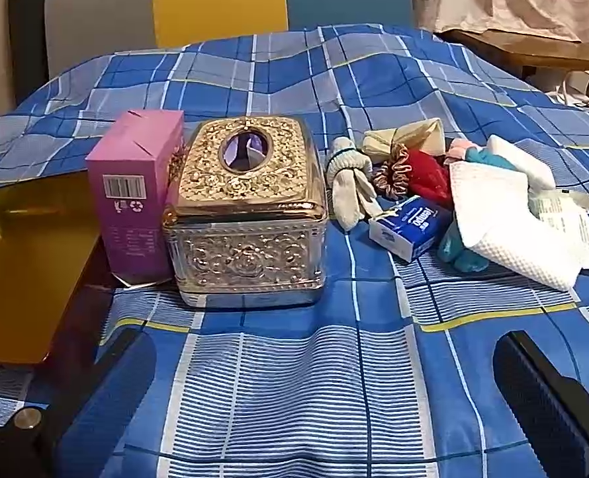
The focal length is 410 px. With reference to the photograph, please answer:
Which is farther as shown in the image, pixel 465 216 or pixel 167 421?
pixel 465 216

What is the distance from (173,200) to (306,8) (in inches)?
37.32

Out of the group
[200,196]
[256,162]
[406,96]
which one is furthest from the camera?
[406,96]

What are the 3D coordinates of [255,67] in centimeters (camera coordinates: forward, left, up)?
(88.4, 9.4, 39.4)

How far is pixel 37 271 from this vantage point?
1.285 feet

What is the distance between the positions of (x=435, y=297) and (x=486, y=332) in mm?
55

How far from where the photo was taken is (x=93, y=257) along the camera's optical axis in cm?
31.4

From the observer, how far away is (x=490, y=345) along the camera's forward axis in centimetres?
28.0

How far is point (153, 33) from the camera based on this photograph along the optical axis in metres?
0.996

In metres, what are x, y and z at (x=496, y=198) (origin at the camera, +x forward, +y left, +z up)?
(0.345, -0.187, 0.036)

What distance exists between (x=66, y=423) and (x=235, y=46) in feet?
3.350

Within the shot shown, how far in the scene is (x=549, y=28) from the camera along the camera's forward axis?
1.119 meters

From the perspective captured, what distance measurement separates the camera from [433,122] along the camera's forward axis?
0.455 metres

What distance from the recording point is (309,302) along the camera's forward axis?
332 millimetres

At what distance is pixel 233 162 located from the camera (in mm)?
324

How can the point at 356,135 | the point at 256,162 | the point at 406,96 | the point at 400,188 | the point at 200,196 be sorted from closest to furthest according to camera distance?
the point at 200,196 < the point at 256,162 < the point at 400,188 < the point at 356,135 < the point at 406,96

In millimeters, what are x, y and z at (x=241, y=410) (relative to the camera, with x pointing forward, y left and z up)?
(257, 37, -116)

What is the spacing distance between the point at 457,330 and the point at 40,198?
0.506 metres

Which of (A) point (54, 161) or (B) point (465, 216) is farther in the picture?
(A) point (54, 161)

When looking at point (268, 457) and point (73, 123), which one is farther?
point (73, 123)

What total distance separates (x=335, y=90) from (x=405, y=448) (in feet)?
2.126

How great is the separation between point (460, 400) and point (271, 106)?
2.141 feet

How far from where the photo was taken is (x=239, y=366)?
283mm
